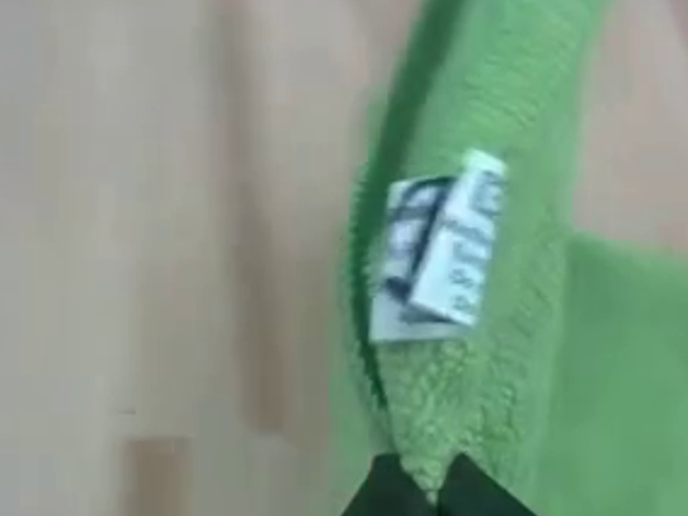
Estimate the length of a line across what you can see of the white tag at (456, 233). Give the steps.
Physical span ≈ 1.0 cm
Edge pixels: (431, 225), (493, 246)
Span in pixels = √((493 - 431)² + (246 - 225)²) = 65 px
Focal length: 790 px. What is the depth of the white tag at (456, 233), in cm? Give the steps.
Depth = focal length · physical span / span in pixels = 790 · 1.0 / 65 = 12.2 cm
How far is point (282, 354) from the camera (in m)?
0.23
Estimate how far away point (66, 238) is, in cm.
24.2
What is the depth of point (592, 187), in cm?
28.1
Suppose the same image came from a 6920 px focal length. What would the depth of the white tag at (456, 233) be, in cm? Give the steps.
Depth = focal length · physical span / span in pixels = 6920 · 1.0 / 65 = 106.5 cm
